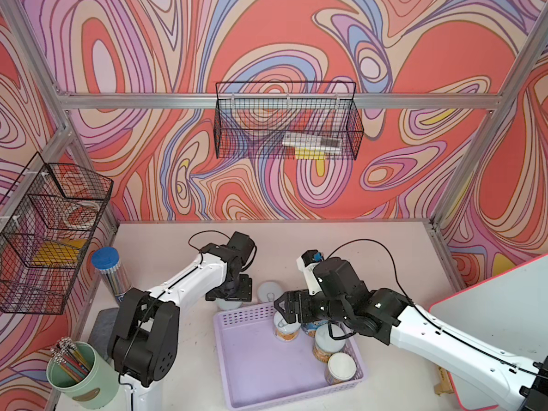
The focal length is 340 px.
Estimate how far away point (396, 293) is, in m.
0.569
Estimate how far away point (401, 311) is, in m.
0.536
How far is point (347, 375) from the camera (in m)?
0.808
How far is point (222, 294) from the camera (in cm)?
84.8
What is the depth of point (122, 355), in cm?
52.4
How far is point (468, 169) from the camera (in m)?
1.073
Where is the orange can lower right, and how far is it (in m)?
(340, 366), 0.812 m
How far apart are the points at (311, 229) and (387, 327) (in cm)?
74.9
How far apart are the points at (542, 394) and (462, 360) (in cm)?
11.9
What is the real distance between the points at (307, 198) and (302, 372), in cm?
59.6
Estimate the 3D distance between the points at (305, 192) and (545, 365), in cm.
84.7
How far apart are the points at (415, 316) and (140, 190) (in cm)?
95.9
